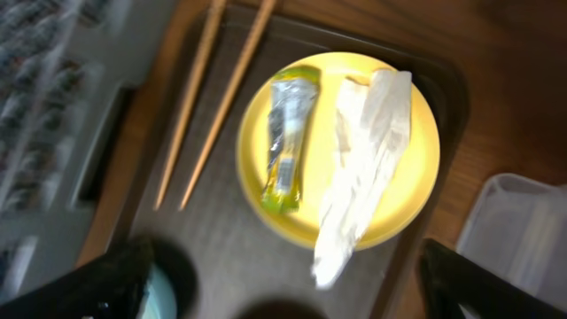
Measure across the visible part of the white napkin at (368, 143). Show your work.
True span ≈ 16.8 cm
Opposite edges: (352, 253), (380, 70)
Apparent span = √((380 - 352)² + (253 - 70)²) = 185 px
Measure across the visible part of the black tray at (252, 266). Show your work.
True span ≈ 30.3 cm
Opposite edges: (154, 128), (424, 228)
Apparent span = √((424 - 154)² + (228 - 128)²) = 288 px
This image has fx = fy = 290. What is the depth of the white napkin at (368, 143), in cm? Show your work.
Distance from the camera = focal length × true span / apparent span = 290 × 16.8 / 185 = 26.3 cm
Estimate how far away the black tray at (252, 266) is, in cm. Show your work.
Distance from the camera = focal length × true span / apparent span = 290 × 30.3 / 288 = 30.5 cm
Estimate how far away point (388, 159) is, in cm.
25.8
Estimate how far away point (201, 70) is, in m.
0.313
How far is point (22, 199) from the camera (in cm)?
26.7
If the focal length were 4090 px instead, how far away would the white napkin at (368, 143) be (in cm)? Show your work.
Distance from the camera = focal length × true span / apparent span = 4090 × 16.8 / 185 = 371.4 cm
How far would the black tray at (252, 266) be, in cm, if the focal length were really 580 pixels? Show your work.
Distance from the camera = focal length × true span / apparent span = 580 × 30.3 / 288 = 61.0 cm
